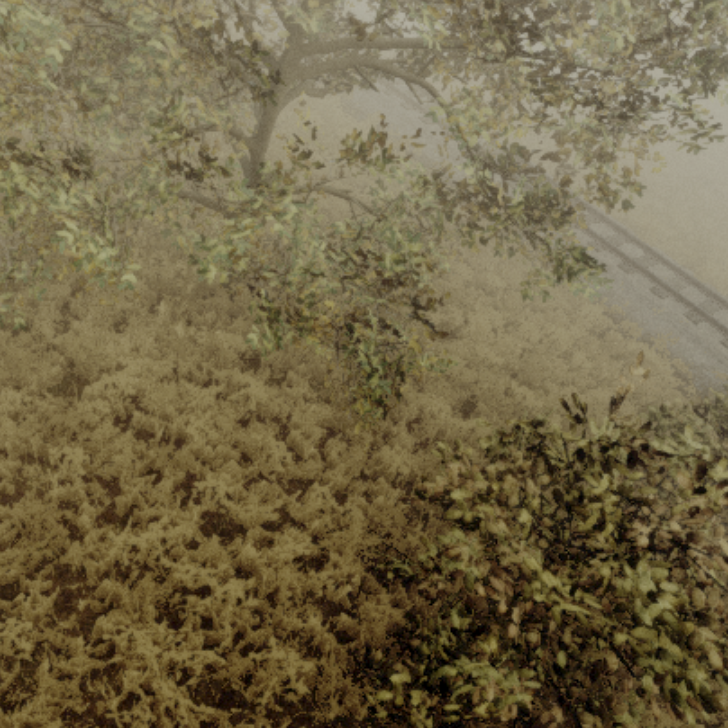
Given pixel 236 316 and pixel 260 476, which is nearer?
pixel 260 476

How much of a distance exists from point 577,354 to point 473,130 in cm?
746

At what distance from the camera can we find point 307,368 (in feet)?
31.3

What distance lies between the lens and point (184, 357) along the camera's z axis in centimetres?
862

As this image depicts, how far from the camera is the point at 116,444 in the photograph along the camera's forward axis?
276 inches

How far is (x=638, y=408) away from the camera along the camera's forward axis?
12407 millimetres

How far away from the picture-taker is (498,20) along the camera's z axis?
5090 mm

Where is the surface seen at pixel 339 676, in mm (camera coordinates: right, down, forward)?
(-296, 3298, 6488)

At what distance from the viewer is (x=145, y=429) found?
7857mm

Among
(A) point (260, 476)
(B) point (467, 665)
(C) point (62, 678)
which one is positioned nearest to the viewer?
(B) point (467, 665)

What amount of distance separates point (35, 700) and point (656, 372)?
40.7 feet

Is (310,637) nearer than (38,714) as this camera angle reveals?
No

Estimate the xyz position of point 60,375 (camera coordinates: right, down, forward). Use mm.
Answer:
(-4235, 147, 7737)

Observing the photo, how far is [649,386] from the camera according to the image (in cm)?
1239

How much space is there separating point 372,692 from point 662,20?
753cm

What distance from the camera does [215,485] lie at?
716cm

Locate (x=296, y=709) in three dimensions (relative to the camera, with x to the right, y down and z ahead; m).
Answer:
(-0.74, 3.58, 6.37)

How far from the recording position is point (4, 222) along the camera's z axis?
683cm

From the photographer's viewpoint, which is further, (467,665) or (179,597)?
(179,597)

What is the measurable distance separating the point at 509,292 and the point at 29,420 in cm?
1042

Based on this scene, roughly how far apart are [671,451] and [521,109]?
13.6 ft

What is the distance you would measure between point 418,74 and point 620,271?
1026 centimetres

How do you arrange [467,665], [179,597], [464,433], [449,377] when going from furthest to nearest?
1. [449,377]
2. [464,433]
3. [179,597]
4. [467,665]
